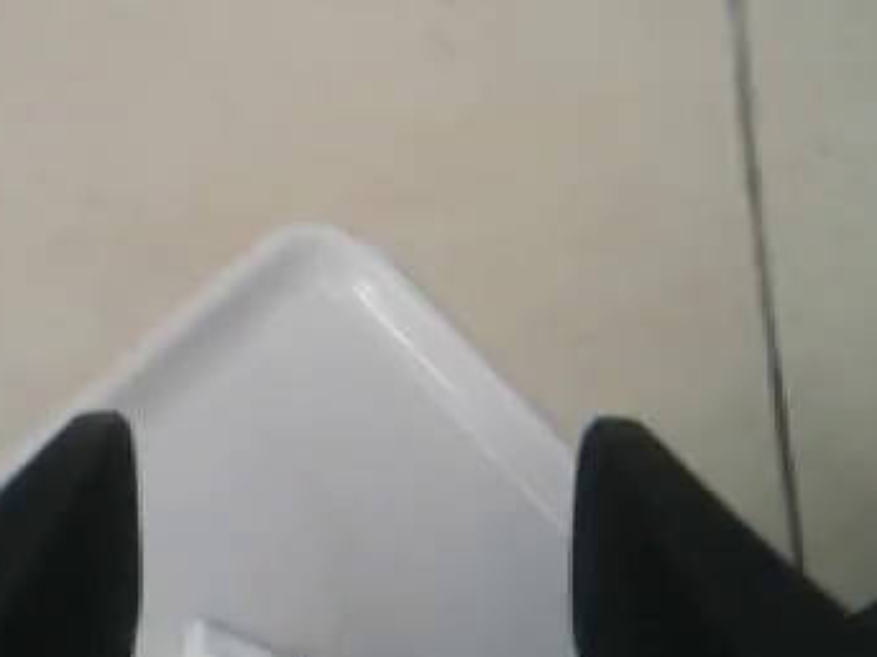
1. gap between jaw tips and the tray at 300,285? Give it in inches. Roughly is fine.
12 in
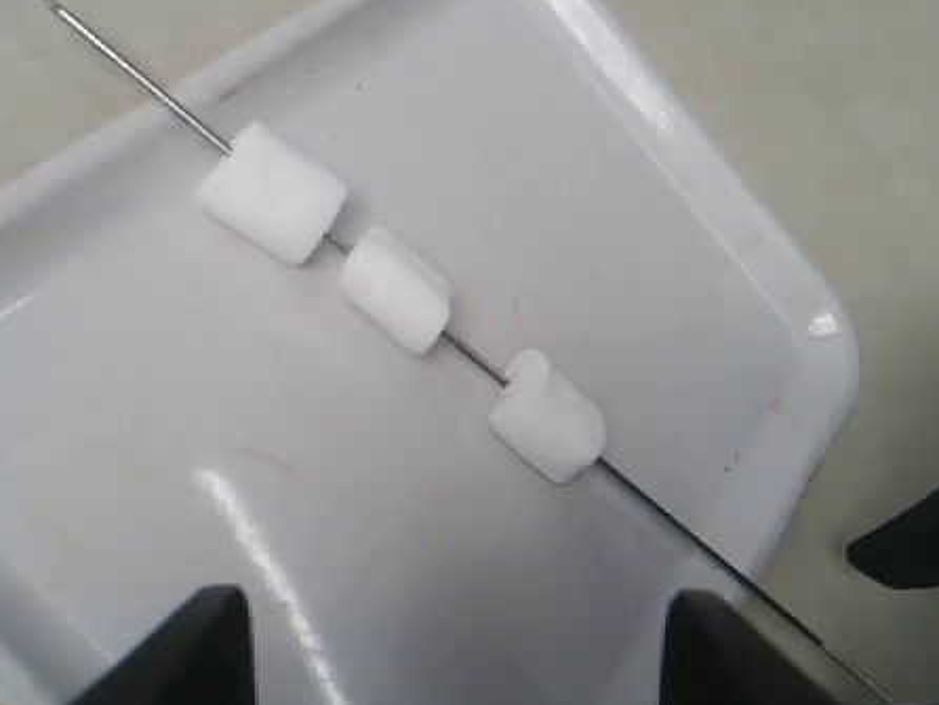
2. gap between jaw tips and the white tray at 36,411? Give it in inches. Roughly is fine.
5 in
